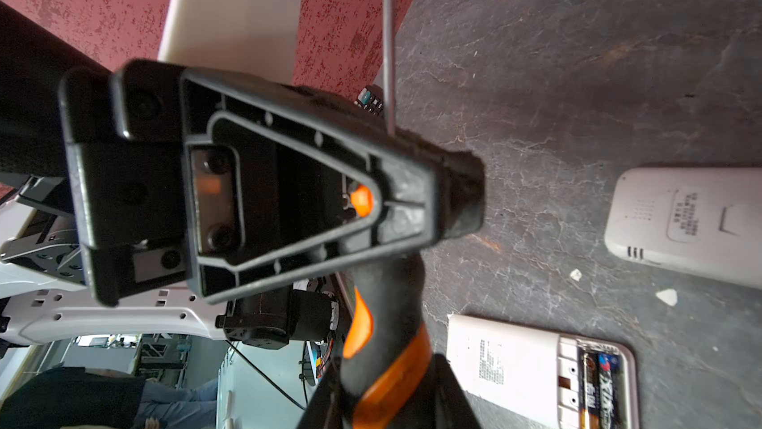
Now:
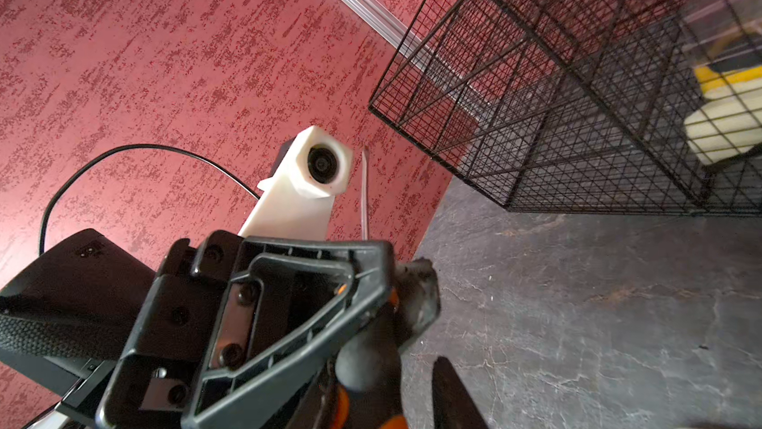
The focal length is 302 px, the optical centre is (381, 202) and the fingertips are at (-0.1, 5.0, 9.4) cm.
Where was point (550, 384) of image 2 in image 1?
[517, 149]
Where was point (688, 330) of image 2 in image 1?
[681, 80]
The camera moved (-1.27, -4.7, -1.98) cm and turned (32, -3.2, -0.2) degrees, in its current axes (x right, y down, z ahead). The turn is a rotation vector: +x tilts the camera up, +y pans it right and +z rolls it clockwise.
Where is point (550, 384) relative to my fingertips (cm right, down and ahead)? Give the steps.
Same point in image 1: (517, 149)
Lens distortion: small, but non-square pixels can throw off triangulation
Estimated depth: about 27.2 cm
Right of the camera: about 15.3 cm
Down from the camera: about 15.4 cm
From the fingertips = (right, down, depth) - fingertips = (15.3, 15.4, 27.2) - (-0.1, 5.0, 9.4) = (15.4, 10.4, 17.8) cm
Is that point where the fingertips would close? no
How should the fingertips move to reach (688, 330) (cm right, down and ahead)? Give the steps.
Same point in image 1: (681, 80)
Lens distortion: small, but non-square pixels can throw off triangulation
Estimated depth: about 21.3 cm
Right of the camera: about 21.8 cm
Down from the camera: about 8.5 cm
From the fingertips = (right, down, depth) - fingertips = (21.8, 8.5, 21.3) - (-0.1, 5.0, 9.4) = (21.9, 3.5, 11.9) cm
Is that point where the fingertips would close? no
